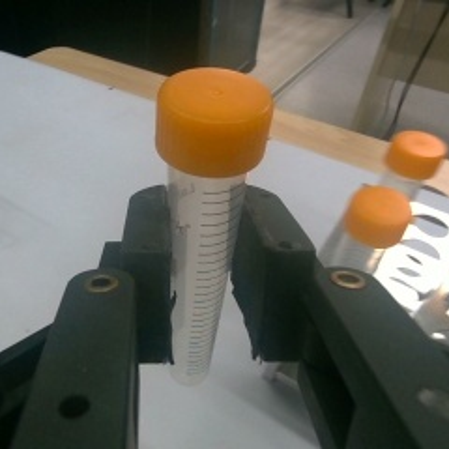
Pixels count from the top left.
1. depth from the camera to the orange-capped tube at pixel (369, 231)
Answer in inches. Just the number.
5
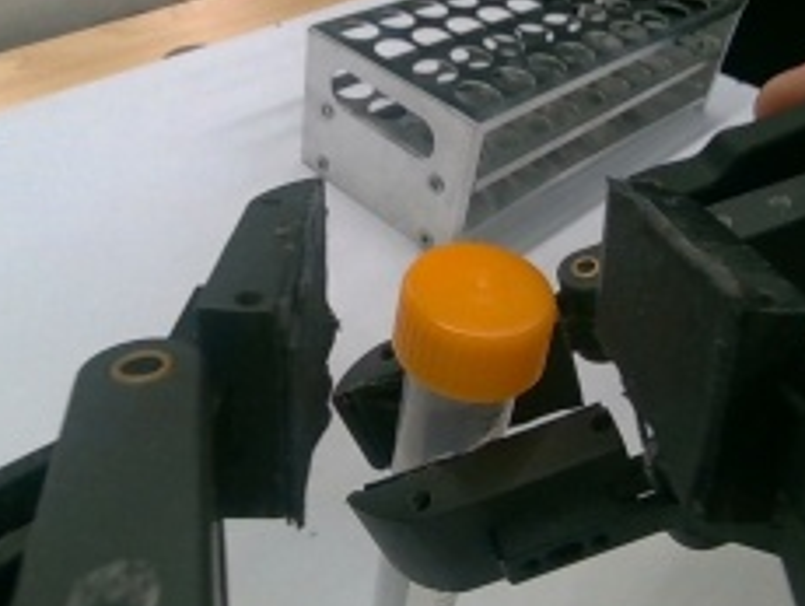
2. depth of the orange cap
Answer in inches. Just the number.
4
